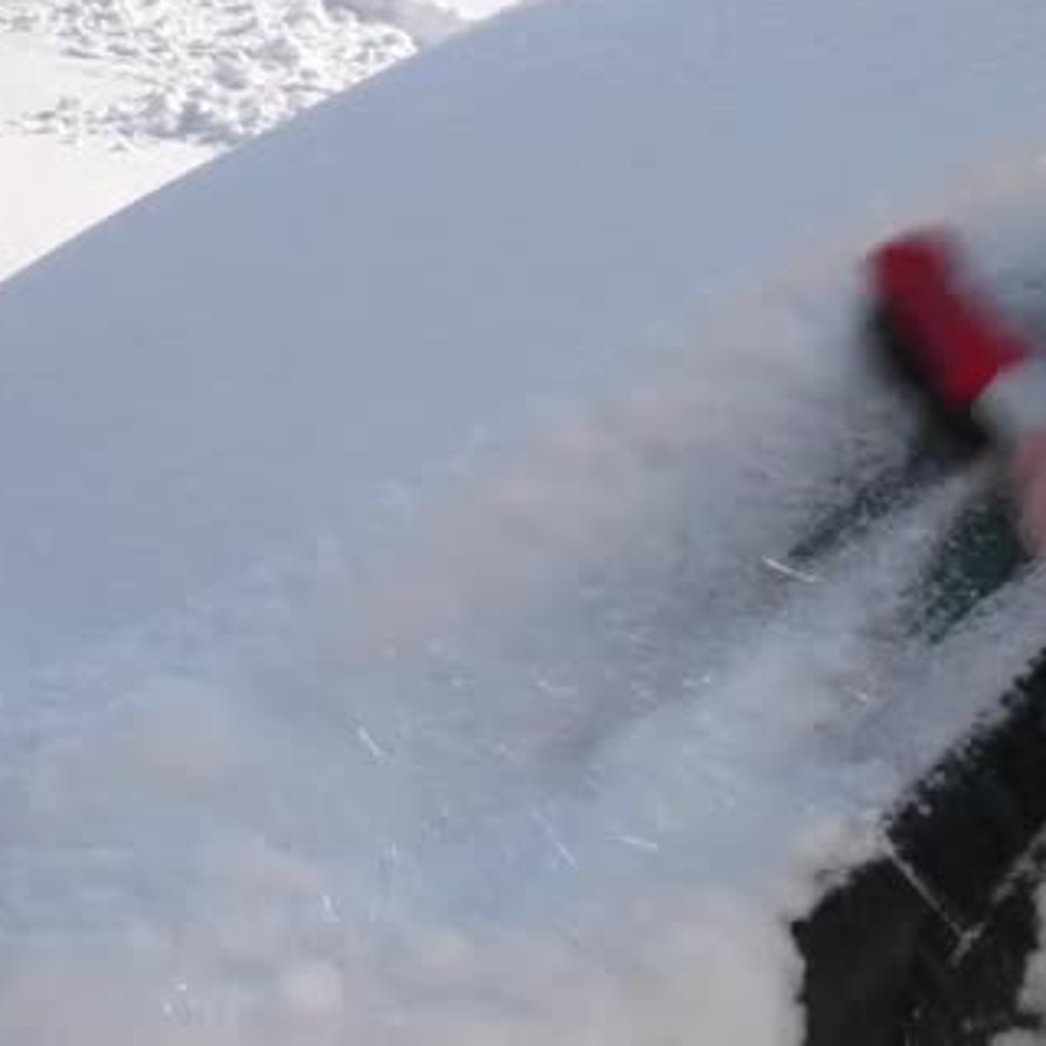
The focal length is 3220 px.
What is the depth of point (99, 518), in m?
3.042
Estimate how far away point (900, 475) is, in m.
2.904
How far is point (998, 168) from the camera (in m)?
3.037
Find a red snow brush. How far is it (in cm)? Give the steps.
Location: (956, 344)
Edges: (880, 246), (1024, 433)
Size in the image = sqrt((1024 - 880)^2 + (433 - 246)^2) = 236 px
Actual size: about 21.0 cm
Depth = focal length * actual size / size in the image = 3220 * 21.0 / 236 = 286.5 cm
